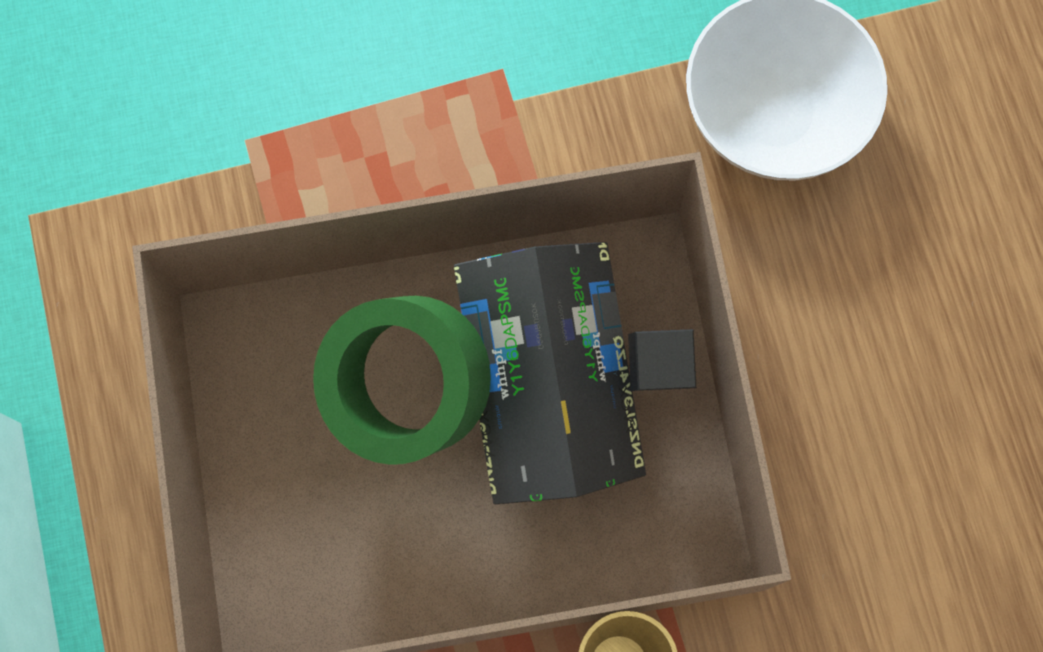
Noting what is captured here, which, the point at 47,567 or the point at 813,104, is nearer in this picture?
the point at 813,104

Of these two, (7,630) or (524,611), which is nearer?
(524,611)

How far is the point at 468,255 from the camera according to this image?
1129 millimetres

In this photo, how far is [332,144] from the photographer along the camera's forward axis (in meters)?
1.153

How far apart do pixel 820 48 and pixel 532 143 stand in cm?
23.8

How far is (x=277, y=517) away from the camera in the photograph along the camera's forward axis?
1.082 meters

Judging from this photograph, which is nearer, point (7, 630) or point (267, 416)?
point (267, 416)

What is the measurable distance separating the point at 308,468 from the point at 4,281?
2.954 feet

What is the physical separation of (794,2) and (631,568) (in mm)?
449

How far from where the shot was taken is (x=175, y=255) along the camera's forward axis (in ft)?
3.382

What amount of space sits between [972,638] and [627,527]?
0.261 meters

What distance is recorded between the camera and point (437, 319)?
0.961 m

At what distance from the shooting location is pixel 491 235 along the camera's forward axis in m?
1.111

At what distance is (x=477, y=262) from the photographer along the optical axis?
100.2 cm

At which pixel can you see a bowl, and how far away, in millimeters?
[786, 87], 1159 millimeters

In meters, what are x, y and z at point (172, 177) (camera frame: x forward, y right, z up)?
(1.861, -0.444, 0.189)

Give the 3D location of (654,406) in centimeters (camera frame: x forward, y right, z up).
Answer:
(110.0, 10.0, -6.0)

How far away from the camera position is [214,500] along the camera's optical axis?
1086 mm
